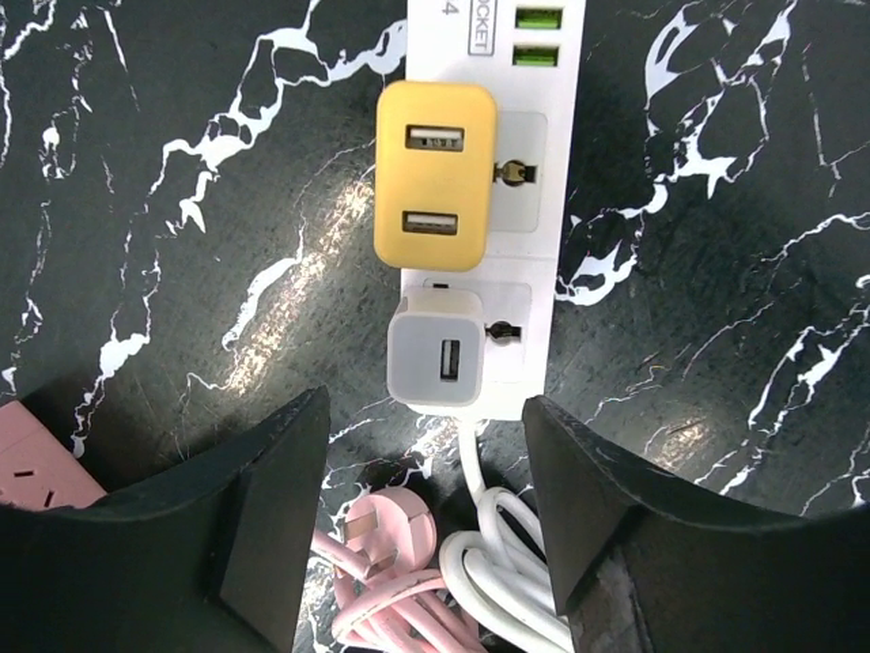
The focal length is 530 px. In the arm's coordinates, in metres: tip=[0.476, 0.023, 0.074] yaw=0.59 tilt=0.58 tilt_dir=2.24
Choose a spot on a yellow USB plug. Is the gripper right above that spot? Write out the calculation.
Yellow USB plug: pixel (437, 128)
Where the gripper would land: (430, 400)
Offset right in the image: about 0.003 m
Offset up in the image: about 0.070 m
Image right, in the arm's axes = (cos(yaw), sin(yaw)) = (cos(0.59), sin(0.59)) = (0.831, 0.556)
Image up, in the arm's axes = (-sin(yaw), cos(yaw)) = (-0.556, 0.831)
Move = offset right * image right + offset up * image up = 0.003 * (0.831, 0.556) + 0.070 * (-0.556, 0.831) = (-0.036, 0.060) m
Target = tip + move = (0.476, 0.023) + (-0.036, 0.060) = (0.440, 0.083) m
Distance to move = sqrt((-0.036)^2 + 0.060^2) = 0.070 m
Lined up (within 0.02 m)? 0.070 >= 0.02, so no
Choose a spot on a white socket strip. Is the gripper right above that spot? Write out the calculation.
White socket strip: pixel (460, 40)
Where the gripper would land: (430, 400)
Offset right in the image: about 0.007 m
Offset up in the image: about 0.097 m
Image right, in the arm's axes = (cos(yaw), sin(yaw)) = (cos(0.59), sin(0.59)) = (0.831, 0.556)
Image up, in the arm's axes = (-sin(yaw), cos(yaw)) = (-0.556, 0.831)
Move = offset right * image right + offset up * image up = 0.007 * (0.831, 0.556) + 0.097 * (-0.556, 0.831) = (-0.048, 0.084) m
Target = tip + move = (0.476, 0.023) + (-0.048, 0.084) = (0.428, 0.107) m
Distance to move = sqrt((-0.048)^2 + 0.084^2) = 0.097 m
Lined up (within 0.02 m)? 0.097 >= 0.02, so no
